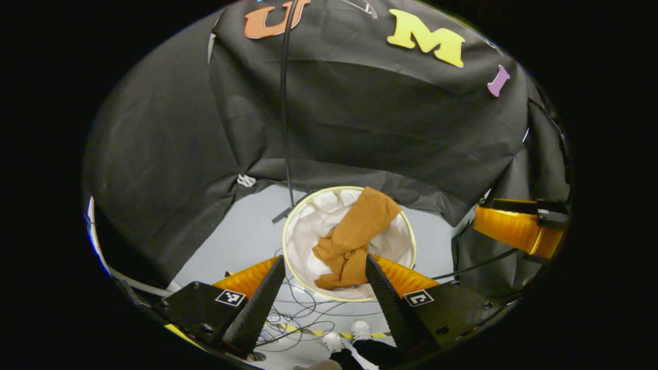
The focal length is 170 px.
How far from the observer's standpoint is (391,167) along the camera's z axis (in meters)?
0.824

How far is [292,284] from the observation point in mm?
577

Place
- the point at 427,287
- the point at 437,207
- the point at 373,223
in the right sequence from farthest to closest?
the point at 437,207, the point at 373,223, the point at 427,287

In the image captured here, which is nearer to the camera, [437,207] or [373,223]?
[373,223]

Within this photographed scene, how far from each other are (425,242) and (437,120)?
0.706m

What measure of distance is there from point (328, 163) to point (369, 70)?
594 millimetres

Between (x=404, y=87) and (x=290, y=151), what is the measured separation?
70.1 cm

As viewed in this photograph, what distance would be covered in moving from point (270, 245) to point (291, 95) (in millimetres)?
824

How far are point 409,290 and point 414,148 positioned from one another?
0.774m

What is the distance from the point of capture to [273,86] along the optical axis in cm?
56.9

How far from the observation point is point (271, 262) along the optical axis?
130mm

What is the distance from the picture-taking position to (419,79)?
425mm

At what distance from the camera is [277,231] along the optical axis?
822 mm

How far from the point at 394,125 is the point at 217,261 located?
1180mm

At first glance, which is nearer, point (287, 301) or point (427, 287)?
point (427, 287)

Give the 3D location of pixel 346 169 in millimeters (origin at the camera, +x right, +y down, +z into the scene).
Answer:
(107, -122, 893)

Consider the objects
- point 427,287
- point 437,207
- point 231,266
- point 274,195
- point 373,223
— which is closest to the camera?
point 427,287

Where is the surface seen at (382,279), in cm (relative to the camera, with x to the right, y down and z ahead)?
(4.2, 7.9, 10.3)

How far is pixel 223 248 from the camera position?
723 mm

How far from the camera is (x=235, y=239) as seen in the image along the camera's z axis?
2.531ft

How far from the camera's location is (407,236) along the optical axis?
0.387m

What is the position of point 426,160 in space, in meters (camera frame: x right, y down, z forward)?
(0.502, -0.165, 0.714)

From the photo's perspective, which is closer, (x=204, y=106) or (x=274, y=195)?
(x=204, y=106)
